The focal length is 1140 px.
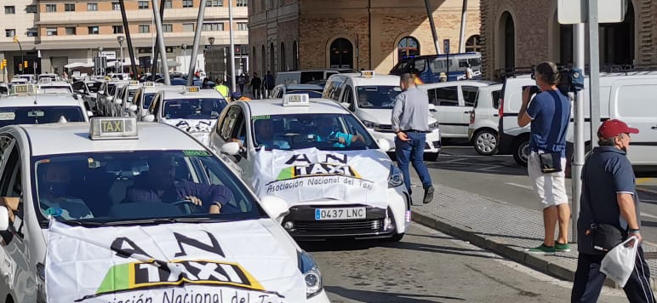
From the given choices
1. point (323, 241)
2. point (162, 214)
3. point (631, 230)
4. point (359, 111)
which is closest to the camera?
point (162, 214)

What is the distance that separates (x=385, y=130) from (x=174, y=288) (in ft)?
58.2

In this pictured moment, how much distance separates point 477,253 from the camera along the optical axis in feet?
39.2

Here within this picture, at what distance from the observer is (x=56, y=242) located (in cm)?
606

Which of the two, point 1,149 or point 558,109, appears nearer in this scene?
point 1,149

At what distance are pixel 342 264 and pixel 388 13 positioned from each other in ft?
170

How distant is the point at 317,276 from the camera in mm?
6258

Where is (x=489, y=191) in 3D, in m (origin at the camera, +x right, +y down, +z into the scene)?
(2.50, 0.62, 18.46)

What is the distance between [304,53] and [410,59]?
13.8m

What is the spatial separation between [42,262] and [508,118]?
1778 centimetres

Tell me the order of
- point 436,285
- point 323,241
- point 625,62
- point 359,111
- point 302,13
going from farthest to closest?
1. point 302,13
2. point 625,62
3. point 359,111
4. point 323,241
5. point 436,285

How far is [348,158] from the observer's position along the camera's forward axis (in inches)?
471

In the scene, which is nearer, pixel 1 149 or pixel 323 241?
pixel 1 149

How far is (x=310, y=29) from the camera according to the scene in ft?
203

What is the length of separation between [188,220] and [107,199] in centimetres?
59

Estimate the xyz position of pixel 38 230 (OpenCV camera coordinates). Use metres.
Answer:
(-1.63, 0.45, 6.27)

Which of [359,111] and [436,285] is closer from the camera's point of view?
[436,285]

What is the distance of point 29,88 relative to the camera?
24055mm

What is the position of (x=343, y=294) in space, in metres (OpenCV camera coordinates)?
(0.11, 1.19, 9.56)

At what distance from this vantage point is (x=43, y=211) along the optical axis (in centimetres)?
659

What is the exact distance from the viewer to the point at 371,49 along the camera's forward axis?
203 feet

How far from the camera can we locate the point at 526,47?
118ft

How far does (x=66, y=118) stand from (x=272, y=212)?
1240 centimetres
